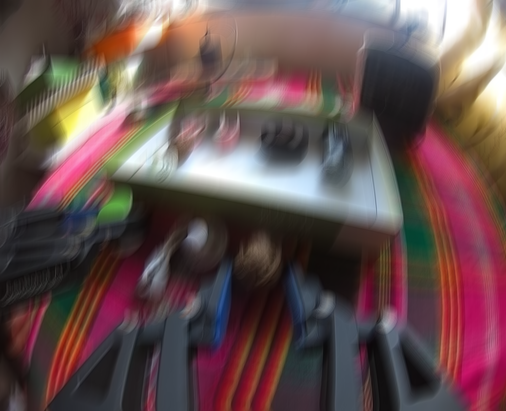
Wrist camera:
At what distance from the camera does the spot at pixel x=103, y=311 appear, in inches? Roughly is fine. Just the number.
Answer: 4
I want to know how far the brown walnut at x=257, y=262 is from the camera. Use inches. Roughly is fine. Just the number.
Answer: 4
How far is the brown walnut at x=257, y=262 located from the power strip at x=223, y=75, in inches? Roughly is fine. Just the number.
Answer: 17
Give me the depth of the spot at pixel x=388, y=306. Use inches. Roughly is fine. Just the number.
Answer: 4
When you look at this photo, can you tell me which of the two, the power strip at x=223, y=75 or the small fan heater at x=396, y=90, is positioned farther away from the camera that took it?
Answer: power strip
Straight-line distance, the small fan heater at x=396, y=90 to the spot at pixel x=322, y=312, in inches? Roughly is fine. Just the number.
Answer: 11
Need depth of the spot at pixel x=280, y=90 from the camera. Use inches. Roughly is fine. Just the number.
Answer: 14
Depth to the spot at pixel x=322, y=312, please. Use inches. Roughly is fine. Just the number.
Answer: 3
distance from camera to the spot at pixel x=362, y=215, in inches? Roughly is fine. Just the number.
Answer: 6
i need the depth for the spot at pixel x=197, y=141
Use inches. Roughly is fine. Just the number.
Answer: 9
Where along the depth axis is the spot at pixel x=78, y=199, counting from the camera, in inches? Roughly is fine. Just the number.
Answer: 7
